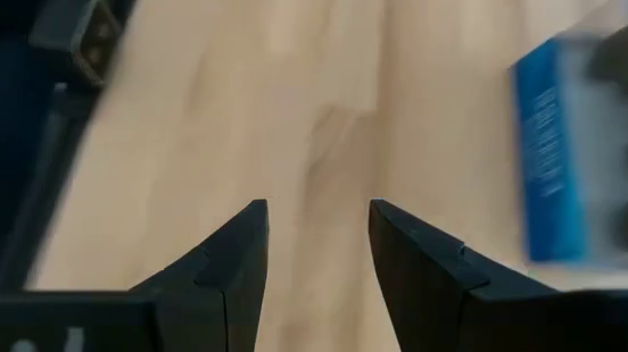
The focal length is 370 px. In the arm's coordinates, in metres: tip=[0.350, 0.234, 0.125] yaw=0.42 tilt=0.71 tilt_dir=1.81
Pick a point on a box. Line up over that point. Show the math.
Box: at (581, 148)
Going straight down, the gripper lands at: (272, 248)
Gap right in the image ~ 0.200 m
Gap up in the image ~ 0.063 m
Image right, in the arm's axes = (cos(yaw), sin(yaw)) = (cos(0.42), sin(0.42)) = (0.913, 0.408)
Image up, in the arm's axes = (-sin(yaw), cos(yaw)) = (-0.408, 0.913)
Move = gap right * image right + gap up * image up = 0.200 * (0.913, 0.408) + 0.063 * (-0.408, 0.913) = (0.157, 0.139) m
Goal = tip + move = (0.350, 0.234) + (0.157, 0.139) = (0.507, 0.373) m
Distance to move = sqrt(0.157**2 + 0.139**2) = 0.210 m
Lined up before the move (within 0.02 m)? 0.210 >= 0.02, so no
